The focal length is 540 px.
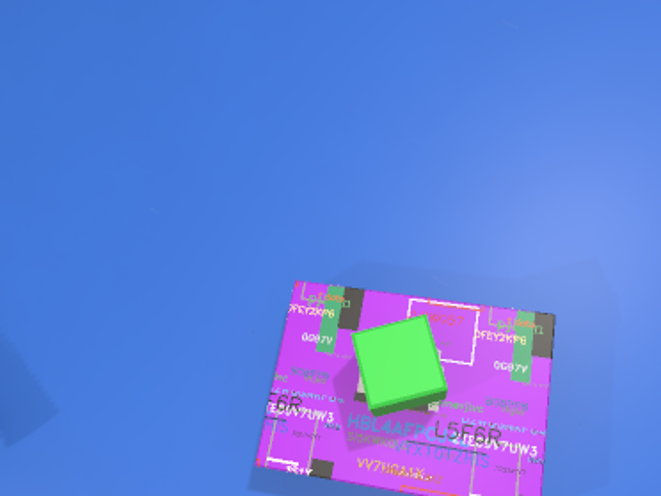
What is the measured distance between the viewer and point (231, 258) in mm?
291

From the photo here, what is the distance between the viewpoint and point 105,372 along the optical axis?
0.277 meters

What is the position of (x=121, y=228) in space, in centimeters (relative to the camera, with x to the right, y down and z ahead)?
(-11.3, -0.9, 30.9)

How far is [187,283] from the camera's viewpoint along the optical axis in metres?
0.289

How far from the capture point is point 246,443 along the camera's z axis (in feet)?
0.824

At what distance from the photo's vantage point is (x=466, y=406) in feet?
0.725

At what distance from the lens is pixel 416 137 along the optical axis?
0.993 ft

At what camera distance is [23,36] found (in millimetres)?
376

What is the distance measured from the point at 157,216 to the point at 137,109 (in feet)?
0.239

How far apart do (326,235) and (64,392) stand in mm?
153

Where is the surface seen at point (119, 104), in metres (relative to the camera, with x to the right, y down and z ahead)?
(-0.123, -0.083, 0.343)

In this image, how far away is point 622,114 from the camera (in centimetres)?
28.9

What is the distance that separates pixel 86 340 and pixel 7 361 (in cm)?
4.2
